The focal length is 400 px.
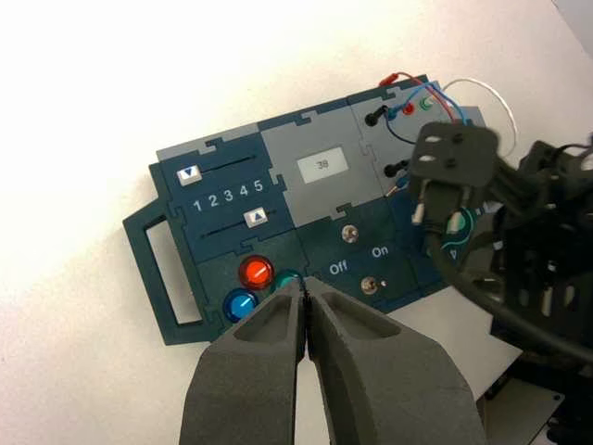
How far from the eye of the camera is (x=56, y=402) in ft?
1.270

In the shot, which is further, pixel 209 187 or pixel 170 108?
pixel 170 108

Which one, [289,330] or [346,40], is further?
[346,40]

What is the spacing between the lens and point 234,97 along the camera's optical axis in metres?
0.475

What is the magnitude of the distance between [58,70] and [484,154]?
1.432 ft

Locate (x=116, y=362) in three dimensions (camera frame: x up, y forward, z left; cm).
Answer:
(-14.5, 40.6, 18.8)

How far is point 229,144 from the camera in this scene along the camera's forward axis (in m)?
0.378

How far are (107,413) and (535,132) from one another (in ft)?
2.117

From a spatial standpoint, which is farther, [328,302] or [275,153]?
[275,153]

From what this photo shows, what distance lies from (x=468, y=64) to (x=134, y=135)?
452 mm

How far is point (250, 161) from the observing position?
1.252 ft

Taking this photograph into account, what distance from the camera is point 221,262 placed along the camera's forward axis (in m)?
0.362

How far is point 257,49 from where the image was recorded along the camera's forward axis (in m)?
0.490

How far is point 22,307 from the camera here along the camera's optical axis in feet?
1.281

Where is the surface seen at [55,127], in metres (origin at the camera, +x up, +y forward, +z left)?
(0.103, 0.420, 0.261)

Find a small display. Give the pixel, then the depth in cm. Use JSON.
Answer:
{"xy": [321, 166], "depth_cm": 39.9}

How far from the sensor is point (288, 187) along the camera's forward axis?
15.27 inches

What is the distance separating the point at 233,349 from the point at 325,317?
2.9 cm
